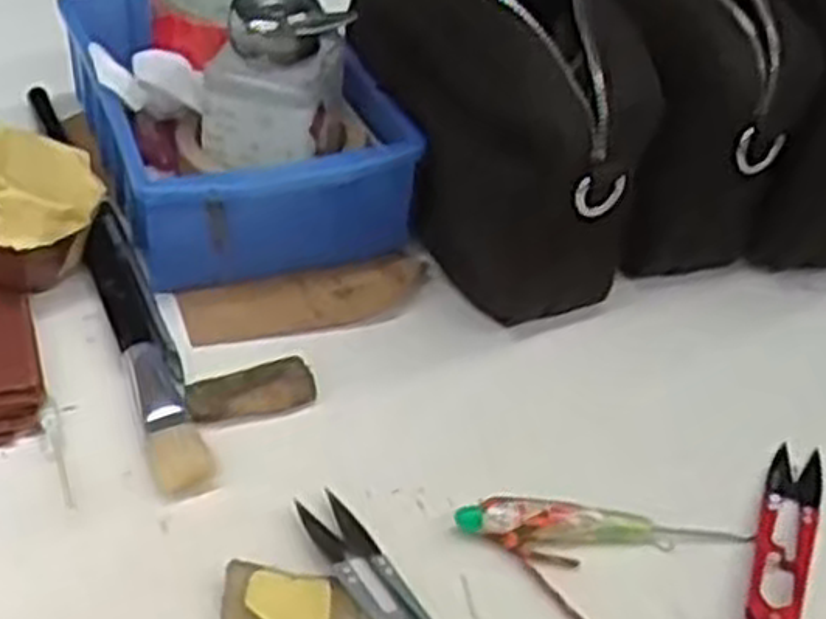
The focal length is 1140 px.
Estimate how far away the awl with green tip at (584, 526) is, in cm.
42.6
